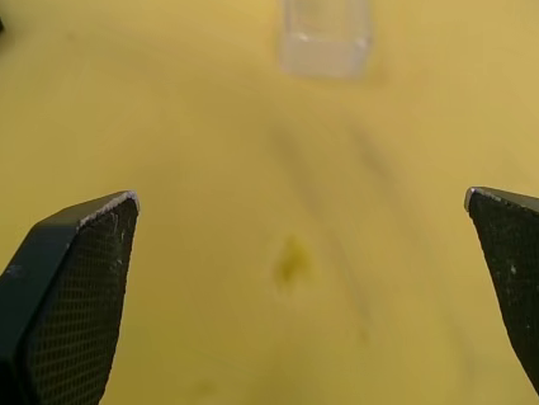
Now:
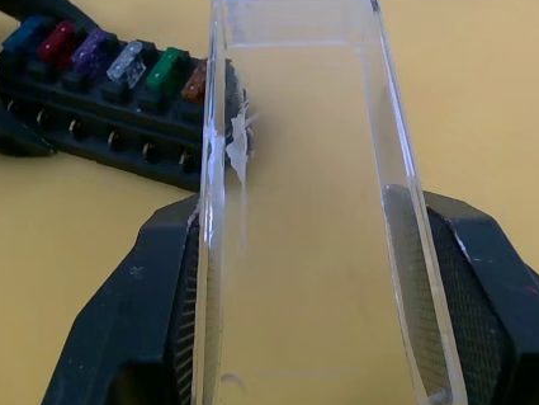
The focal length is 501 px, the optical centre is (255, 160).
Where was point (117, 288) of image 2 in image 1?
on the gripper
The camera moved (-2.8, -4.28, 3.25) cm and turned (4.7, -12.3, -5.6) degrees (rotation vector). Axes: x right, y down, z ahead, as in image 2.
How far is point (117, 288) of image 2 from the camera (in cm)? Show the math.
Same point in image 1: it moves with the camera, so can't triangulate
Estimated depth ≈ 6.7 cm
